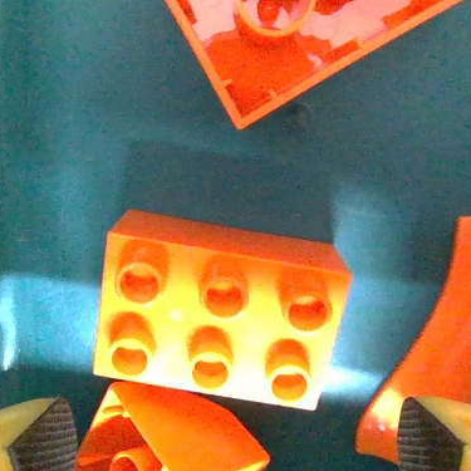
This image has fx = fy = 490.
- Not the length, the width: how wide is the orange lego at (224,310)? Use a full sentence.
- The breadth of the orange lego at (224,310) is about 4.7 centimeters.
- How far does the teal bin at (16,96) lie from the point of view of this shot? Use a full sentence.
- The camera depth at the teal bin at (16,96) is 10.3 centimeters.
